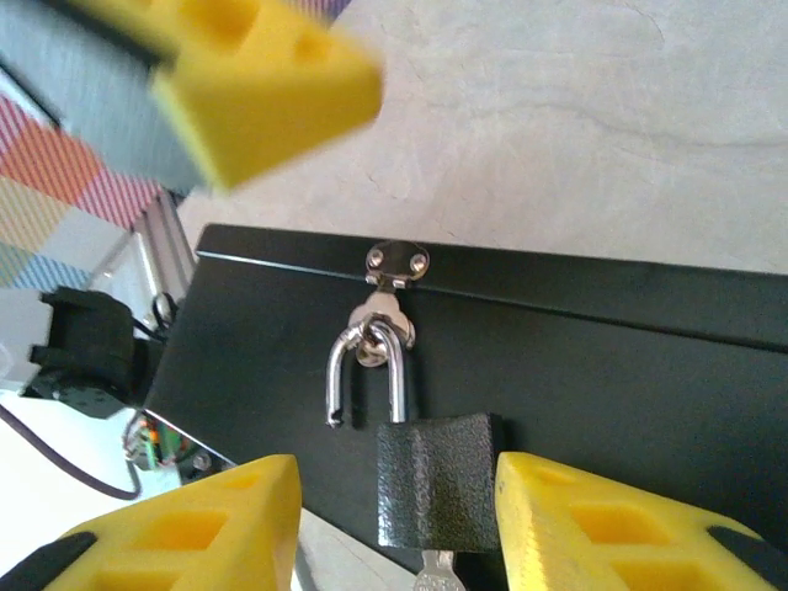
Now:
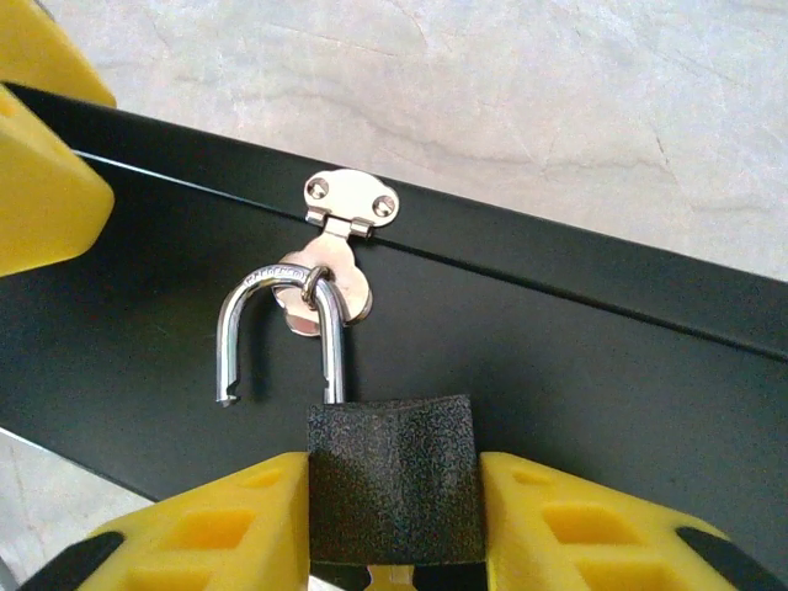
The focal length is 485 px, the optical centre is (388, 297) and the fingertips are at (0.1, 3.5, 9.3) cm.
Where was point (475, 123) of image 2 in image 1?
[717, 110]
